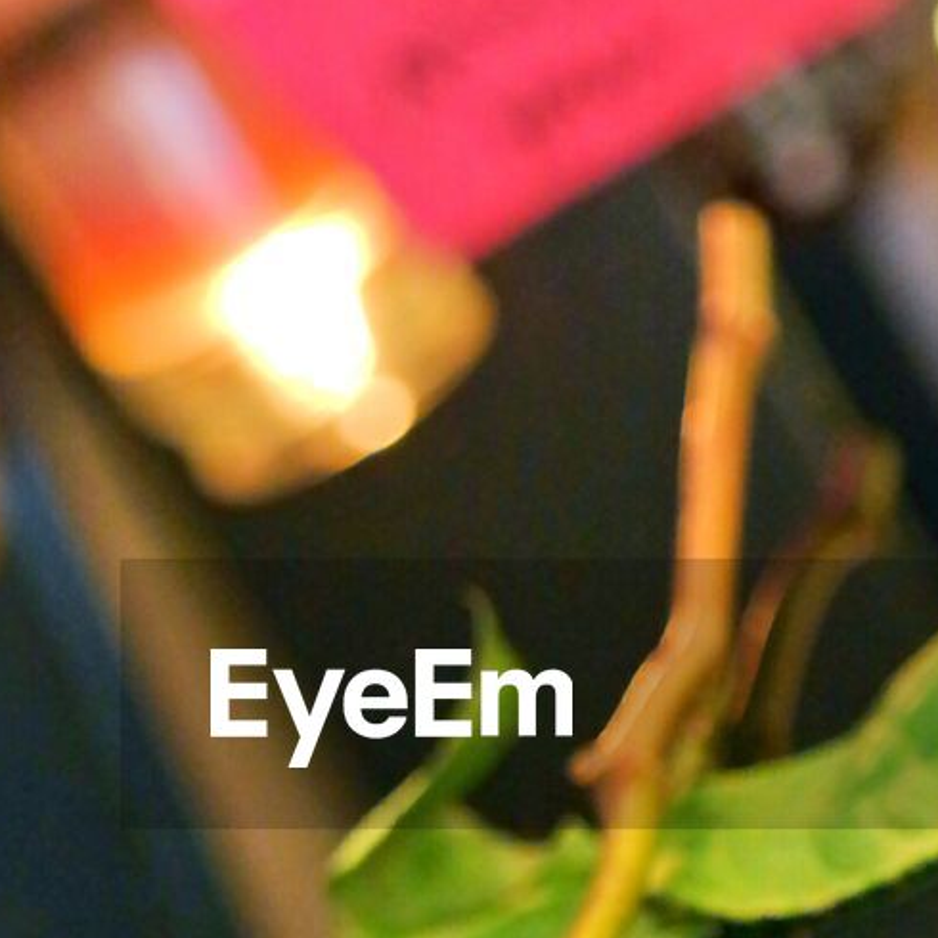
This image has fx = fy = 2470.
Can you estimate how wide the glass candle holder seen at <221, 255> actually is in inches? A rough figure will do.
2
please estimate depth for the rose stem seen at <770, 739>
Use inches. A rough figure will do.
12
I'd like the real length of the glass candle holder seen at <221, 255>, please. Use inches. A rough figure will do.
3
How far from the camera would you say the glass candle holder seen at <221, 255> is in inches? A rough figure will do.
16
